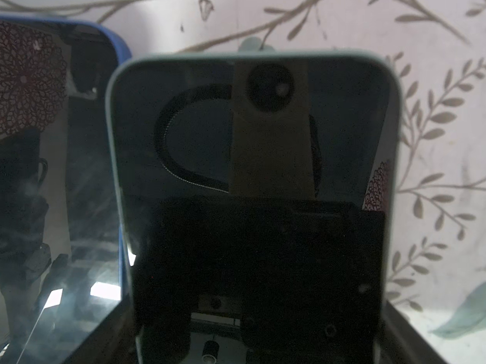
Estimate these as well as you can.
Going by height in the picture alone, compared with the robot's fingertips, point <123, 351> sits lower.
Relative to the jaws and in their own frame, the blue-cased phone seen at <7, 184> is 8.4 cm to the left, 3.7 cm up and 1.4 cm forward.
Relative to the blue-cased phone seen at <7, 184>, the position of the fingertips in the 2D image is lower.
